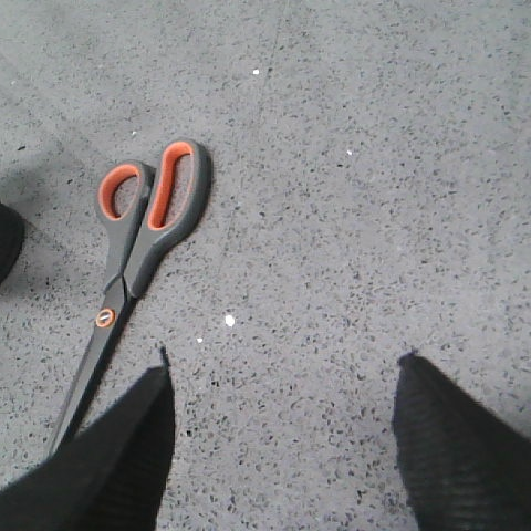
How far away from the fingertips is the scissors @ (142, 238), in mm? Answer in JSON.
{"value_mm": 212}
